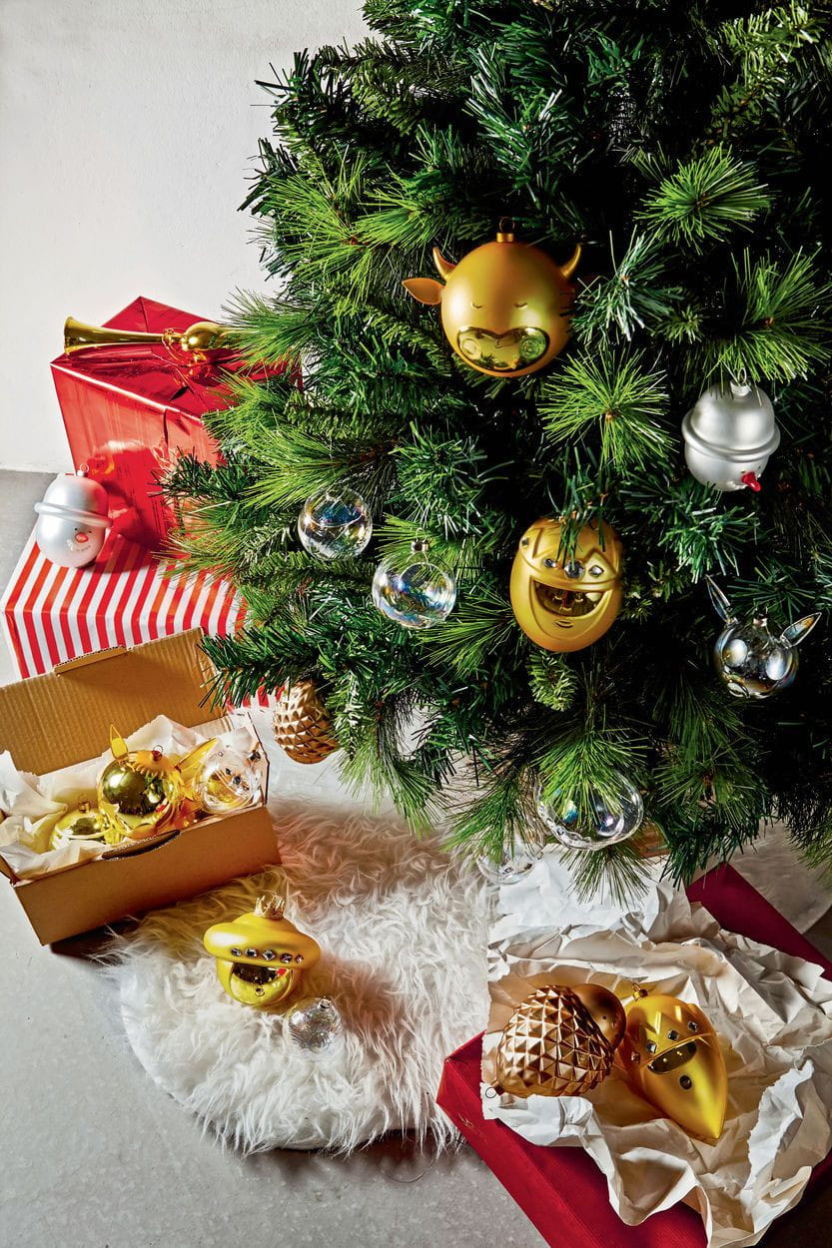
Input: What distance is the gold pinecone ornament at x=559, y=1041 from the camera at in cm? Number only.
Output: 97.9
Input: Is the faux fur mat at a shallower depth than the glossy gold ornament at x=502, y=305? (yes/no)
Output: No
Input: What's the depth to the red wrapped gift box at x=141, y=413 in cm? Number only.
Output: 135.5
Input: Figure out whether the point at x=586, y=514 or the point at x=263, y=1037 is nearer the camera.
Output: point at x=586, y=514
Input: Estimate how far from the lens the point at x=637, y=480 is. I need it in cm. Number only.
Output: 83.2
Input: How far away does the point at x=714, y=757 sit from the point where this was shot in cm? Number only.
Output: 90.8
